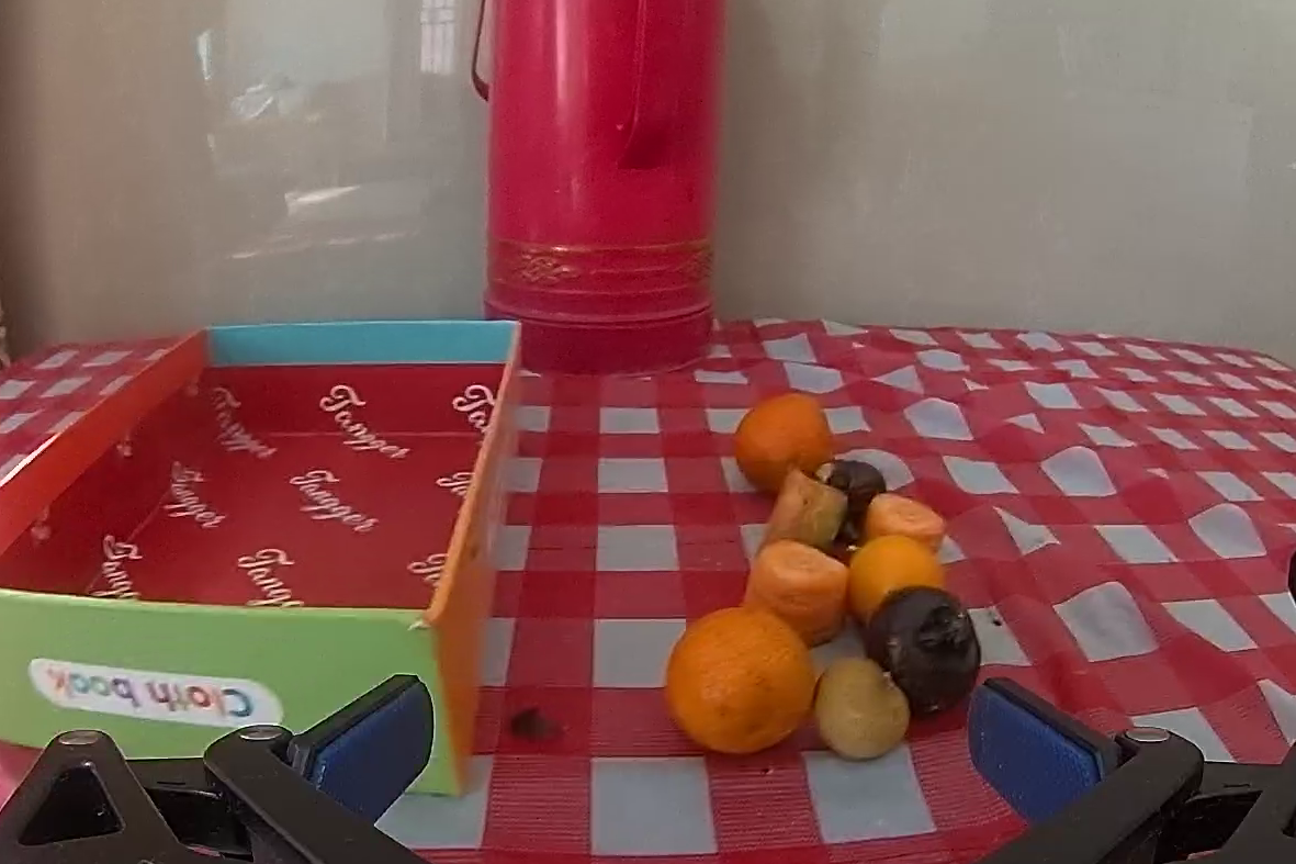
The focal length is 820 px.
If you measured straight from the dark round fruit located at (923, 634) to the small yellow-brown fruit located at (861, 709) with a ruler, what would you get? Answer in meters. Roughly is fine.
0.03 meters.
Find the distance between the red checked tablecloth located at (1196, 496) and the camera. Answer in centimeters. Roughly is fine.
36 centimeters.
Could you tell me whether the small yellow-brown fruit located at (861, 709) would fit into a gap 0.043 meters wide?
Yes.
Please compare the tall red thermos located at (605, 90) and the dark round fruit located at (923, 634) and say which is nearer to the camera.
The dark round fruit.
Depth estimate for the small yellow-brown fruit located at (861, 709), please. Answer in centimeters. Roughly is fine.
21 centimeters.
